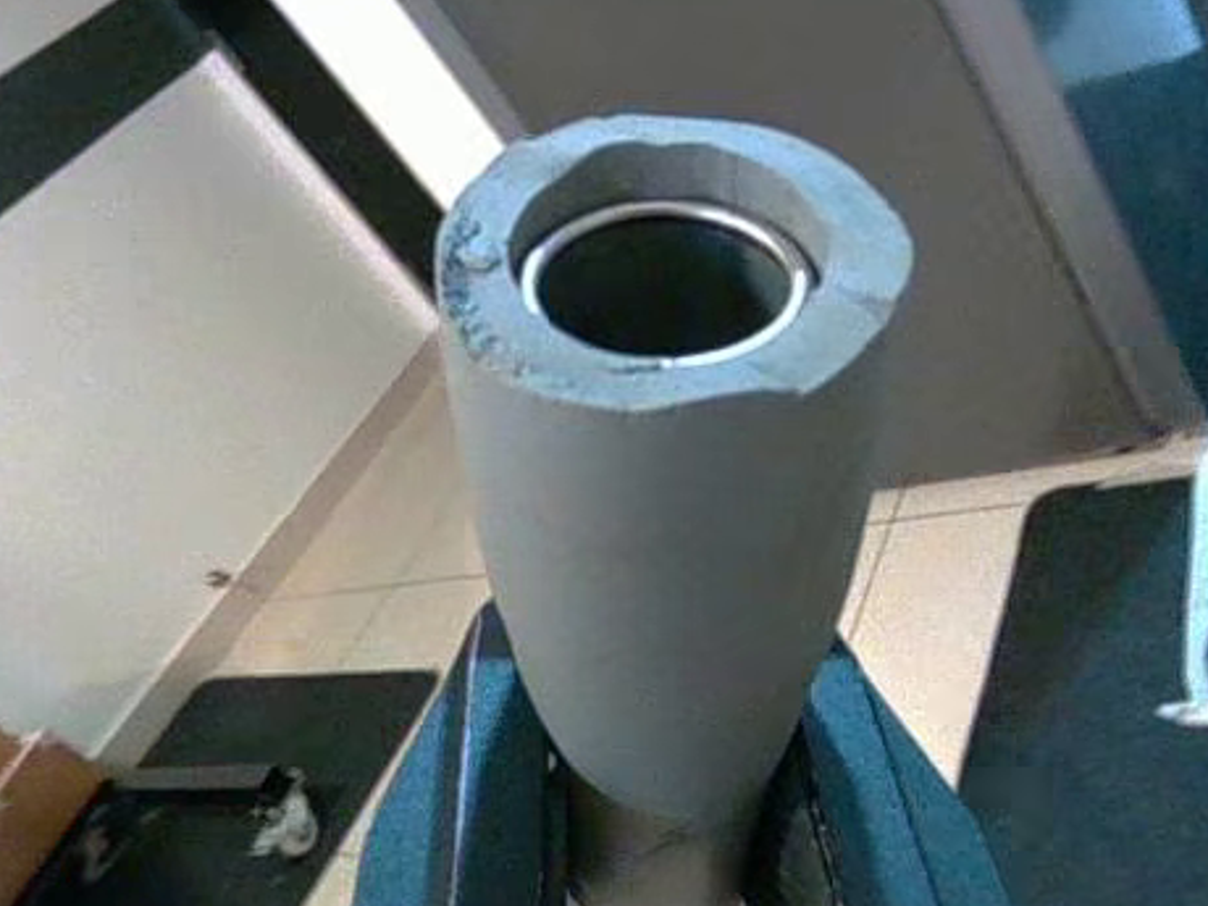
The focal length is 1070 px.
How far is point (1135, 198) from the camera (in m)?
1.030
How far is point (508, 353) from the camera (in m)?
0.059
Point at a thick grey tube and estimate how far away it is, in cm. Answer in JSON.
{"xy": [668, 497], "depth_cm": 5.8}
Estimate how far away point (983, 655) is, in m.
1.062
